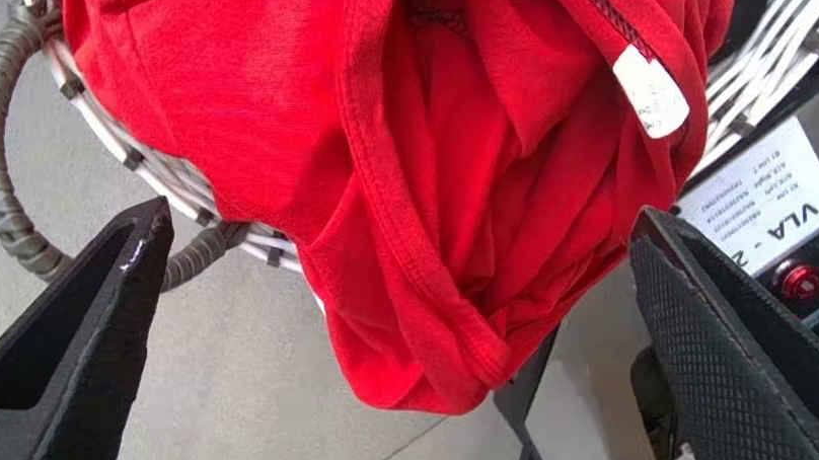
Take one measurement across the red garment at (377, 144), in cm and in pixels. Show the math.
Physical size ≈ 18.8 cm
Edges: (151, 144), (701, 144)
Apparent size = 701 - 151 = 550 px
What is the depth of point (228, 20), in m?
0.195
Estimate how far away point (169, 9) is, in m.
0.194
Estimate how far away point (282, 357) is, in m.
0.728
